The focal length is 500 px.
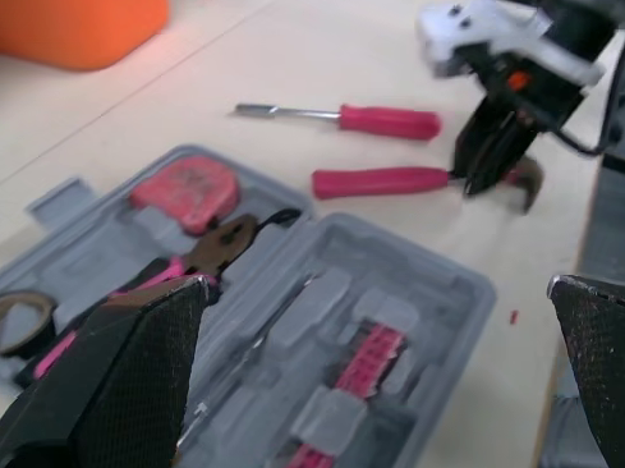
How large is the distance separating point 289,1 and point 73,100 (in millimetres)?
285

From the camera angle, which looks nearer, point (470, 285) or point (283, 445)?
point (283, 445)

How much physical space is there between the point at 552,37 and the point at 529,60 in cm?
2.2

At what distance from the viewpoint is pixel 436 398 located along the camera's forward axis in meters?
0.246

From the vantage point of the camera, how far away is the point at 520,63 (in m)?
0.300

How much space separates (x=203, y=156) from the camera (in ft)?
1.180

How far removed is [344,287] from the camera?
0.293 meters

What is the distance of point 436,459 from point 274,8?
1.700 feet

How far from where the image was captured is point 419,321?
28.3 cm

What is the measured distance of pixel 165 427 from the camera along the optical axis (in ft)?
0.260

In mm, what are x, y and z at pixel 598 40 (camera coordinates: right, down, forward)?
(173, -117, 298)

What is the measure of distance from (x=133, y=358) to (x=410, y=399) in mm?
207

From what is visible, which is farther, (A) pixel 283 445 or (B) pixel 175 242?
(B) pixel 175 242

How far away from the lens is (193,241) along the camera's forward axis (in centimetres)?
32.0

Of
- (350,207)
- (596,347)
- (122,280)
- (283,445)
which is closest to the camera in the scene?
(596,347)

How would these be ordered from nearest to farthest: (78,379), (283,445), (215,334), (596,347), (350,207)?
(78,379)
(596,347)
(283,445)
(215,334)
(350,207)

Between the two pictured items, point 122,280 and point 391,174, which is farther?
point 391,174

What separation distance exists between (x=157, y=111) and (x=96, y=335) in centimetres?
40.0

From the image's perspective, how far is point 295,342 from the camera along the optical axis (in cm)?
26.9

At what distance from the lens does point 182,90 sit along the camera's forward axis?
463mm

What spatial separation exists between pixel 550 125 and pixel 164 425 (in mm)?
300

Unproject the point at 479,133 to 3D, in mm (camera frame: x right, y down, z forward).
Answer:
(121, -72, 357)

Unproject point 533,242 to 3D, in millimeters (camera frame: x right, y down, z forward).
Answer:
(158, 6, 350)
